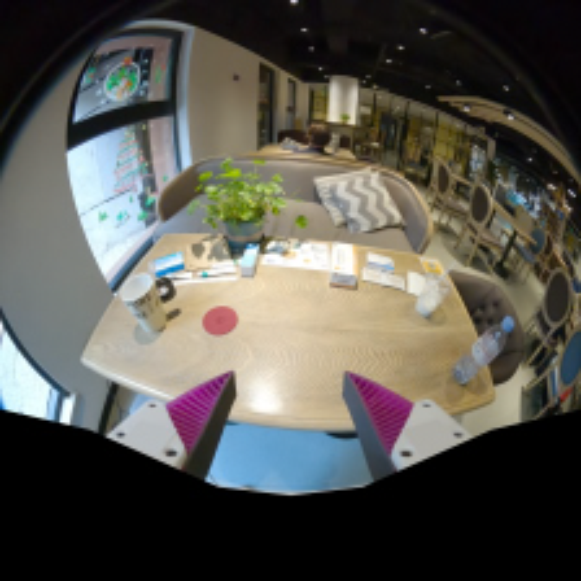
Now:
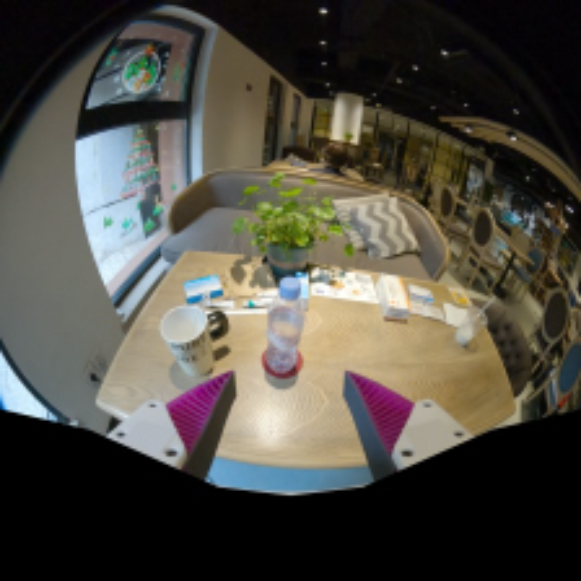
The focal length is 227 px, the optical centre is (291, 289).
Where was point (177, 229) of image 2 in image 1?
[167, 217]
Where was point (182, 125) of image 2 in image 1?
[169, 121]
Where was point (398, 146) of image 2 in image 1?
[401, 126]
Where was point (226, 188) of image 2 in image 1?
[213, 175]
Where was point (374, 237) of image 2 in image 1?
[353, 211]
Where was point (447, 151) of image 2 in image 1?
[448, 131]
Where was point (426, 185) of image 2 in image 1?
[429, 164]
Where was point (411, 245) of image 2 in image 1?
[393, 218]
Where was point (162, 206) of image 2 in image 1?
[154, 197]
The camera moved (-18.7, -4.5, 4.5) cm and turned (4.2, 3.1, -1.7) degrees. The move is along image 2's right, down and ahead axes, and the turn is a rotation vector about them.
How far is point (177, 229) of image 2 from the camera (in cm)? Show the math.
Match in image 1: (167, 217)
Lens distortion: too large to triangulate
Estimated depth: about 125.6 cm
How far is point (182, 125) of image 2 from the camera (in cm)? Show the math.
Match in image 1: (169, 121)
Lens distortion: too large to triangulate
Estimated depth: about 124.5 cm
